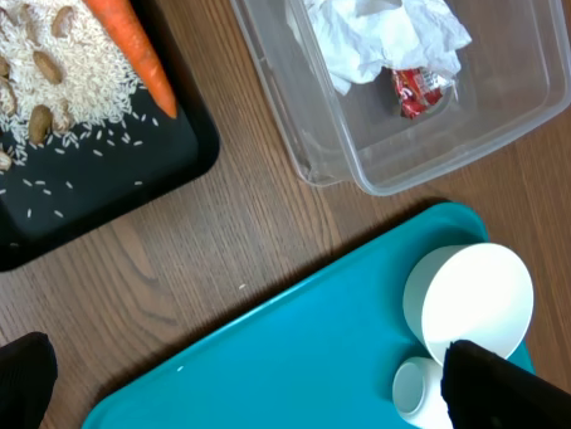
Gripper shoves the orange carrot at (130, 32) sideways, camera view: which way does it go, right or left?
left
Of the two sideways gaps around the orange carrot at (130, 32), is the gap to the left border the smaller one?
yes
